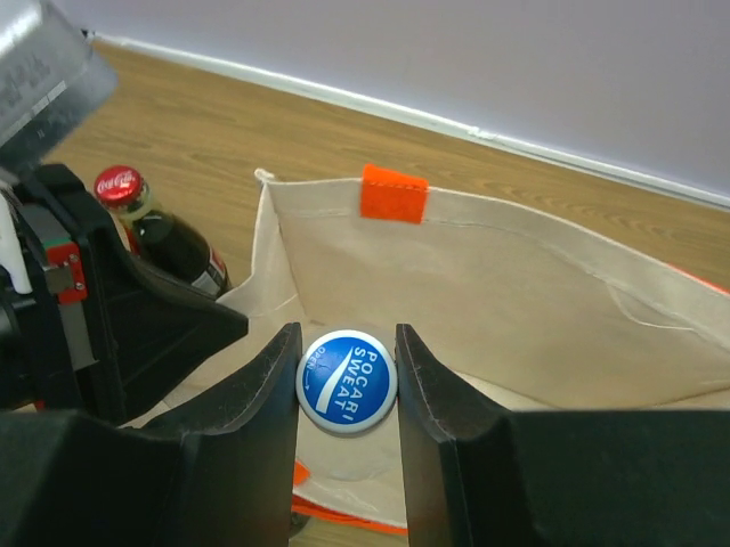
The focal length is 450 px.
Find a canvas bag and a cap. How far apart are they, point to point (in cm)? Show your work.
Canvas bag: pixel (551, 316), depth ~ 32.8 cm
Cap: pixel (346, 373), depth ~ 12.6 cm
Offset across the image ~ 14.1 cm
Depth offset = 32.8 - 12.6 = 20.2 cm
Total distance = sqrt(offset across the image**2 + depth offset**2) = sqrt(14.1**2 + 20.2**2) = 24.6 cm
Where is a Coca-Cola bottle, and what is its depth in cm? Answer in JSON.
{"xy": [163, 239], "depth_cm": 30.7}
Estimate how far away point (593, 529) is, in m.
0.029
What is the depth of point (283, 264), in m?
0.317
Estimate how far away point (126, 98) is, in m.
0.610
